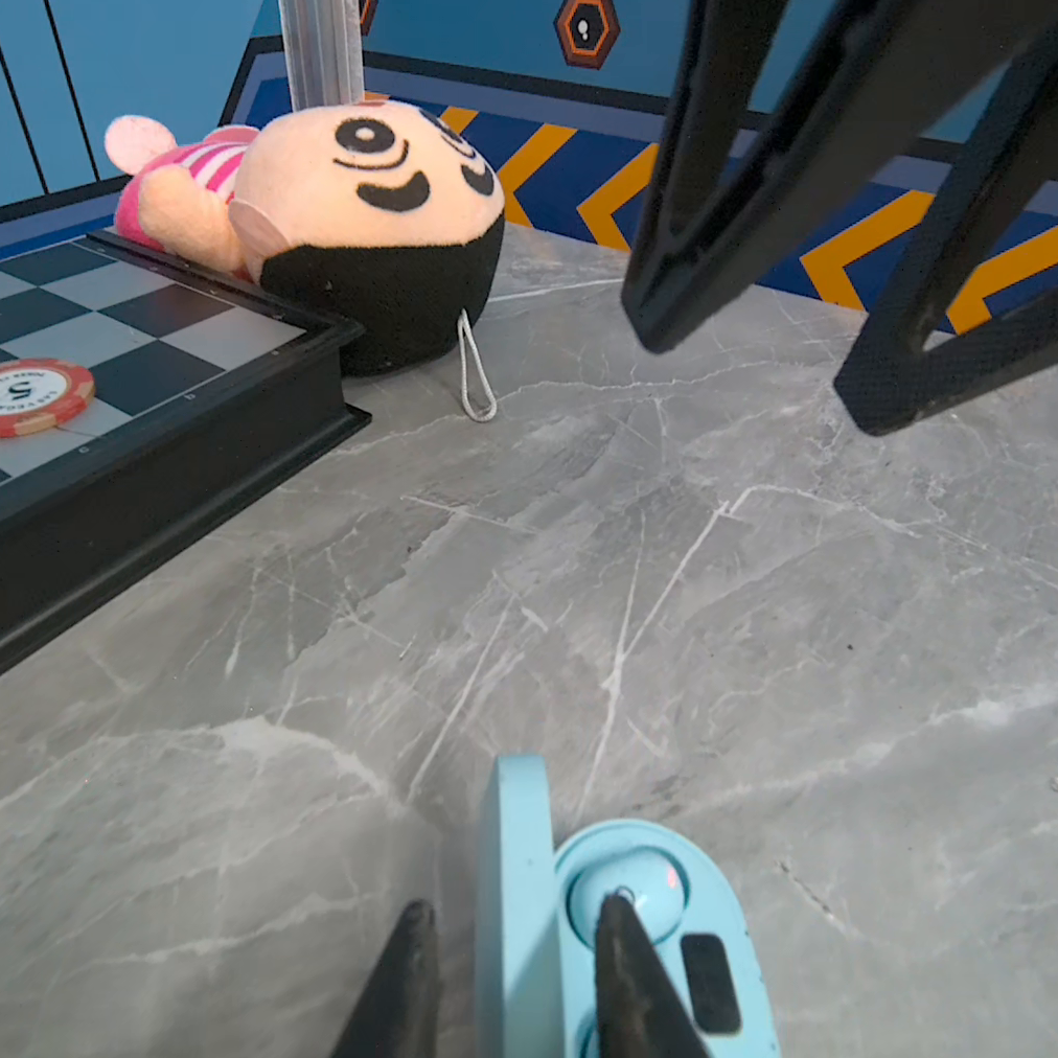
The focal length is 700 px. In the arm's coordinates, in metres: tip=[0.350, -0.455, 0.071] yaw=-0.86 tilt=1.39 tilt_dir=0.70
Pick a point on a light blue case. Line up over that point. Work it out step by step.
Light blue case: pixel (518, 1006)
Spot straight below the gripper: (511, 940)
Offset right in the image ≈ -0.001 m
Offset up in the image ≈ -0.015 m
Image right, in the arm's axes = (cos(yaw), sin(yaw)) = (cos(-0.86), sin(-0.86)) = (0.652, -0.758)
Image up, in the arm's axes = (-sin(yaw), cos(yaw)) = (0.758, 0.652)
Move = offset right × image right + offset up × image up = -0.001 × (0.652, -0.758) + (-0.015) × (0.758, 0.652) = (-0.012, -0.009) m
Goal = tip + move = (0.350, -0.455) + (-0.012, -0.009) = (0.338, -0.464) m
Length of the move = √((-0.012)² + (-0.009)²) = 0.015 m
Lined up before moving (within 0.02 m)? 0.015 < 0.02, so yes
